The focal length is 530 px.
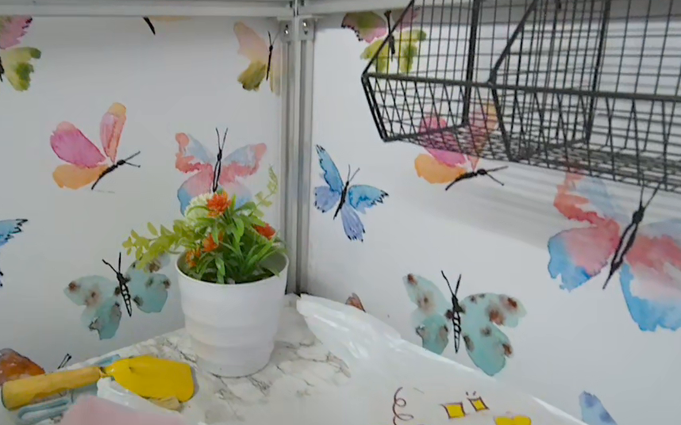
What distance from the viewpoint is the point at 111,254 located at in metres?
0.65

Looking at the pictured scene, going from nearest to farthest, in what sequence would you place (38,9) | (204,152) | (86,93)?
(38,9)
(86,93)
(204,152)

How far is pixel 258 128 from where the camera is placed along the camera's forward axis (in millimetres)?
760

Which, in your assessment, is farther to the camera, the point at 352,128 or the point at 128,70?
the point at 352,128

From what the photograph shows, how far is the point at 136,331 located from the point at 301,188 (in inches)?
12.04

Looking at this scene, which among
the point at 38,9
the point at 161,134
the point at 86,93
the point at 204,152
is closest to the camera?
the point at 38,9

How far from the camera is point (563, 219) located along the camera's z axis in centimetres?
55.1

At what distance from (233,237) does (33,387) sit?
0.845 ft

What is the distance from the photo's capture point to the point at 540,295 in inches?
22.77

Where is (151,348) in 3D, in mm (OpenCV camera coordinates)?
(-234, 157, 621)

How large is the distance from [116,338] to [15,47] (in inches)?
14.50

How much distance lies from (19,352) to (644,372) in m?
0.65

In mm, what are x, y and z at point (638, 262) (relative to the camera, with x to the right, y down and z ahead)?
(238, 39, 514)

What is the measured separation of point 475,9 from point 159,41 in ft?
1.18

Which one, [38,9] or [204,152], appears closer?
[38,9]

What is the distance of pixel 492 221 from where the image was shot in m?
0.60

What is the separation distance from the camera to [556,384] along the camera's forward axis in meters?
0.58

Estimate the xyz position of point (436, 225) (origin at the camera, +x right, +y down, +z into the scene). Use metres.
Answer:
(0.101, 0.014, 0.653)

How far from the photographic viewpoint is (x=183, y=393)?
544mm

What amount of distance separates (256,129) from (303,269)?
0.21m

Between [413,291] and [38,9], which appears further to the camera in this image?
[413,291]

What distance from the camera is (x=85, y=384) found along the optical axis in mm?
519

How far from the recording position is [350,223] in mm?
753
